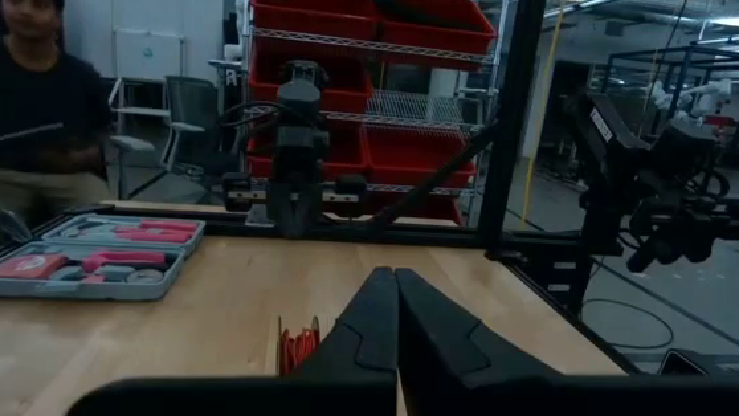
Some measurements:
**In the actual world, point (x=321, y=32) is how far from point (x=574, y=33) (m)? Answer in a sentence.**
The actual distance between point (x=321, y=32) and point (x=574, y=33) is close to 3.99 metres.

**In the actual world, point (x=56, y=133) is how far from point (x=378, y=12) (m)? Answer in a sentence.**
The actual distance between point (x=56, y=133) and point (x=378, y=12) is close to 1.47 metres.

**In the actual world, point (x=197, y=276) is how far from point (x=652, y=351) (m)? Answer in a sentence.**
The actual distance between point (x=197, y=276) and point (x=652, y=351) is close to 2.33 metres.

**Could you estimate how far point (x=56, y=133) is from the camera (m)? Tell me briefly.**
The photo places point (x=56, y=133) at a depth of 1.25 metres.

**Depth of point (x=378, y=12) from the viewer (m)? Tell me briefly.**
The photo places point (x=378, y=12) at a depth of 2.08 metres.

**What's the z-distance of point (x=321, y=32) from the camera (m)? Tell me briefly.**
The z-distance from the camera to point (x=321, y=32) is 2.02 metres.

